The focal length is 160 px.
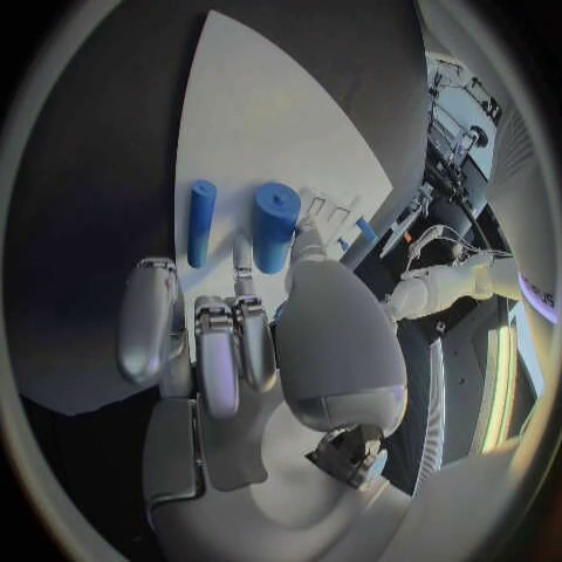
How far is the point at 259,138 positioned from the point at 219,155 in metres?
0.026

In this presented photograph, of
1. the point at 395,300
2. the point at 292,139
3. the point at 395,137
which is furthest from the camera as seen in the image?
the point at 395,300

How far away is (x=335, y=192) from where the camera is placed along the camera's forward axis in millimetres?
168

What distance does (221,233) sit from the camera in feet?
0.389

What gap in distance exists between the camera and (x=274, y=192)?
4.22 inches

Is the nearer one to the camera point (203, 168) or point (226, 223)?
point (203, 168)

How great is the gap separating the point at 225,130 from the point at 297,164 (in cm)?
6.4

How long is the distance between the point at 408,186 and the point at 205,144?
551 millimetres

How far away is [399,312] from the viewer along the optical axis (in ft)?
1.096

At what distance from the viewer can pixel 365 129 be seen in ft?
0.387

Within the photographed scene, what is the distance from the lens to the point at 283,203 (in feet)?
0.349

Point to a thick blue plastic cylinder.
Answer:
[276, 226]

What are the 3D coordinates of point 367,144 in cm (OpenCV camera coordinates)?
(10.1, -12.3, 13.5)

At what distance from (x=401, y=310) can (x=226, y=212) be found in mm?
437

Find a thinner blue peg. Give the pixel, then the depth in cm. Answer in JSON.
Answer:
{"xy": [200, 224], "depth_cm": 8.2}

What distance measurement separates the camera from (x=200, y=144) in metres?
0.066

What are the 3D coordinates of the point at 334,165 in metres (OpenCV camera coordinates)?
(0.057, -0.092, 0.135)

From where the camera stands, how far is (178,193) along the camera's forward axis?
0.076m

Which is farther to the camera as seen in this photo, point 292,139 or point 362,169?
point 362,169
